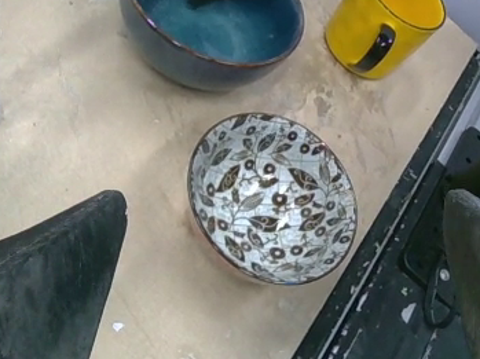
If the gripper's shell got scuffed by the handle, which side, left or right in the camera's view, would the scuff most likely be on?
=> Right.
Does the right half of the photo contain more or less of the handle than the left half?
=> More.
